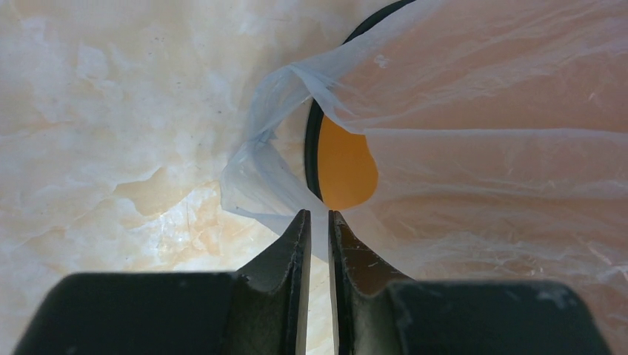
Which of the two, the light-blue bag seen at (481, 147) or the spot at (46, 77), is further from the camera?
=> the light-blue bag seen at (481, 147)
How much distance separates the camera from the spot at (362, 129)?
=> ~199 millimetres
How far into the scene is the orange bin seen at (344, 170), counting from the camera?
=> ~223 millimetres
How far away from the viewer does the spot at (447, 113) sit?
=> ~201 millimetres
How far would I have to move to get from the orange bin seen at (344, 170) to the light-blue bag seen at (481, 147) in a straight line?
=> ~88 millimetres
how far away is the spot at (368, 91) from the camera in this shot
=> ~203 millimetres
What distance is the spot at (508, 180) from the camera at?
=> ~198 millimetres
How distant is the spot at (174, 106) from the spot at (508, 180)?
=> ~210 millimetres
